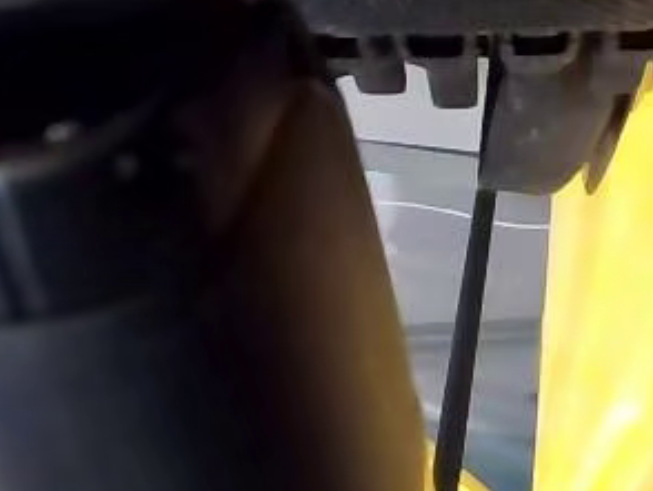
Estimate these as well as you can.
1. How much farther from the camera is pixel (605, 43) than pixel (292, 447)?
Pixel (605, 43) is farther by 0.9 inches.
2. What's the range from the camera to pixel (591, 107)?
Roughly 4.2 inches.
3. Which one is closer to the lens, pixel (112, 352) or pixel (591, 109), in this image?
Pixel (112, 352) is in front.
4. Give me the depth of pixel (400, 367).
Maybe 3.3 inches.
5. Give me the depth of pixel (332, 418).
It's about 2.7 inches away.
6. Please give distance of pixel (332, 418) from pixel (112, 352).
Best guess: 0.9 inches.
